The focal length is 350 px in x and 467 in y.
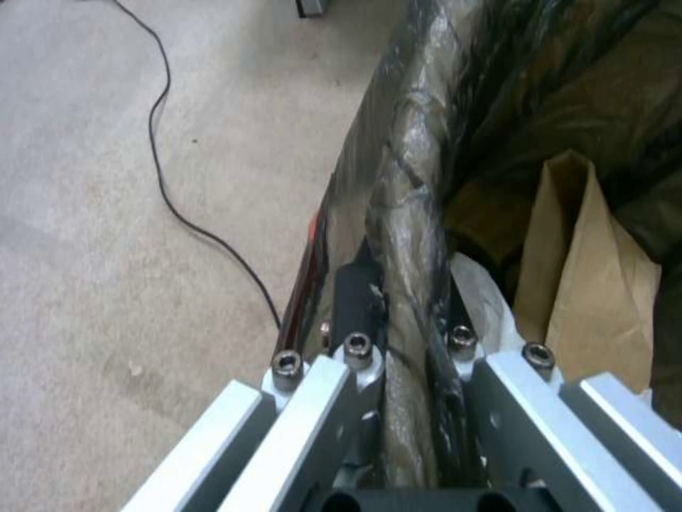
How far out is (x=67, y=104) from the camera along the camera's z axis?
98.3 centimetres

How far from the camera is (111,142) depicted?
2.796 ft

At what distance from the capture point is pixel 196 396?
518 millimetres

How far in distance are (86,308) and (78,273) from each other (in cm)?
8.1

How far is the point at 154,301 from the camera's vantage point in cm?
61.0

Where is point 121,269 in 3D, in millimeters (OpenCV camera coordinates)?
(-422, 13, 659)

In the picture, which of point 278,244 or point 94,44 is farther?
point 94,44

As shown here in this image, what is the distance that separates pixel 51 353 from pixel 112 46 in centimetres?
81.1

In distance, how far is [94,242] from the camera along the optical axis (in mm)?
706

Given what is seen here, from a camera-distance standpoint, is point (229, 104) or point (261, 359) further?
point (229, 104)

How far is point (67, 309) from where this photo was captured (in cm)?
64.3

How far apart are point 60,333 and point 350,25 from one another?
776mm

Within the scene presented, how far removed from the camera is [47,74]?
109.3cm

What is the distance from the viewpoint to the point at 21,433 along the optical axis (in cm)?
54.9

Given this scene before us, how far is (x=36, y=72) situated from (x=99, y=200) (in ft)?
2.198

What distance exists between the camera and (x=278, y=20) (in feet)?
3.059

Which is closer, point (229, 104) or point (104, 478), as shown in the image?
point (104, 478)

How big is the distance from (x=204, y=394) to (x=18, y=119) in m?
0.986

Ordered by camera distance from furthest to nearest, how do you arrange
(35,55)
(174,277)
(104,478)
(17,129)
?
(35,55)
(17,129)
(174,277)
(104,478)

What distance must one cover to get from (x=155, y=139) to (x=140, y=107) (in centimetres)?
13.4

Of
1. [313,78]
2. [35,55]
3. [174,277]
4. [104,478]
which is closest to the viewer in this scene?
[104,478]

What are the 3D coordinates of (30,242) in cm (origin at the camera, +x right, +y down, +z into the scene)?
(-67.6, -3.1, 74.8)

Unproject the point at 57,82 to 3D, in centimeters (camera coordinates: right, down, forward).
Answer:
(-87.0, -40.6, 105.3)
